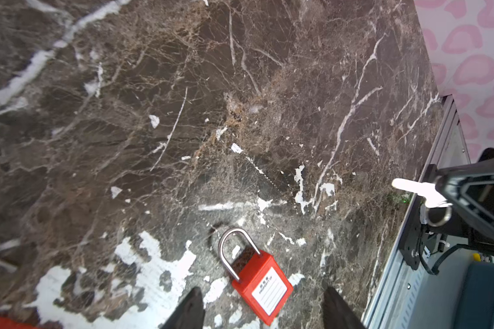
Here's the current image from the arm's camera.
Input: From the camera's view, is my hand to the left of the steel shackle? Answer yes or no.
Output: no
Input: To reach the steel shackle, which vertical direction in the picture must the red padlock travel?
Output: up
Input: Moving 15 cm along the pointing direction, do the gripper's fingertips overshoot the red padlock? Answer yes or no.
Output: yes
